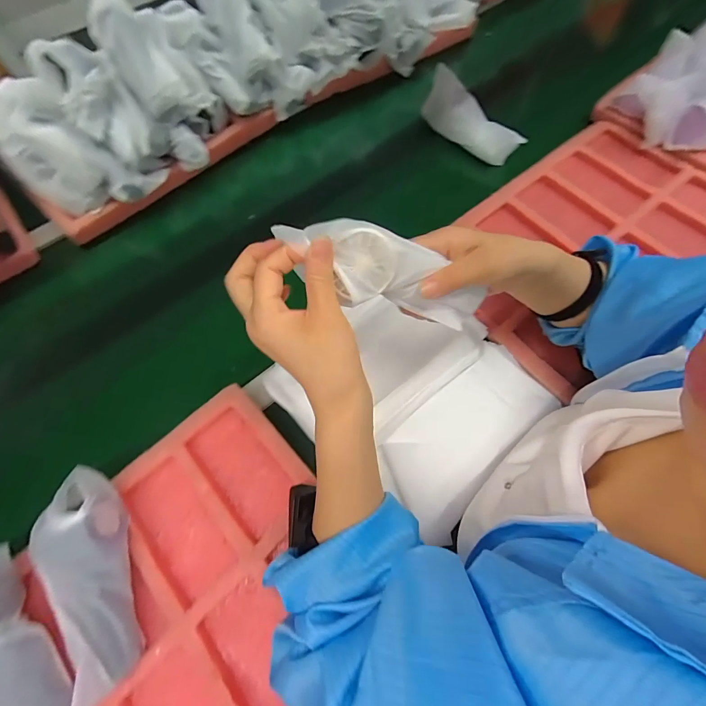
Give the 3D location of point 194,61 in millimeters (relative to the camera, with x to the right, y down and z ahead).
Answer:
(-257, -472, 571)

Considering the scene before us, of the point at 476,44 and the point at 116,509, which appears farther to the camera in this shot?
the point at 476,44

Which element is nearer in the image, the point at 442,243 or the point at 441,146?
the point at 442,243

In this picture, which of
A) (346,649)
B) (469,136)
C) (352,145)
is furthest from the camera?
(352,145)

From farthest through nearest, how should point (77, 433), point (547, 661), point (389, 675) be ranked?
point (77, 433) → point (389, 675) → point (547, 661)

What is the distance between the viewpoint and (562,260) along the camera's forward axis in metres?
0.347

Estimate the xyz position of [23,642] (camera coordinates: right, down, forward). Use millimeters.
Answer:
(-298, 262, 318)

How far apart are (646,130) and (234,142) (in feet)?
2.268

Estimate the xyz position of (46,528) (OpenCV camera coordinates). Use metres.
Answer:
(-0.275, 0.157, 0.316)

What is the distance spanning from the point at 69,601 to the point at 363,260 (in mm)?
387

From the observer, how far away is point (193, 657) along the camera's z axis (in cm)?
32.6

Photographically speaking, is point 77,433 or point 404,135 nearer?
point 77,433

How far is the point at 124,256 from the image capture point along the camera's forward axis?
0.581m

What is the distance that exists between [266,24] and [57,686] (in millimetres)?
913

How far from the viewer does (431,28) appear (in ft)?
2.307

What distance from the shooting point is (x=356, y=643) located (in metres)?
0.231

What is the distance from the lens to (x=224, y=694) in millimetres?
321

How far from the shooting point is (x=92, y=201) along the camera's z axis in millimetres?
538

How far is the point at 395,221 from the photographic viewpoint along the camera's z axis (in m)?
0.816

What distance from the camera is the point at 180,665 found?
32.4 centimetres

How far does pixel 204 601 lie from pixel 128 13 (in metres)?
0.787

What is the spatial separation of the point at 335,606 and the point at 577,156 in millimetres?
731

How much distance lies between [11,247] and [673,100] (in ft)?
3.433
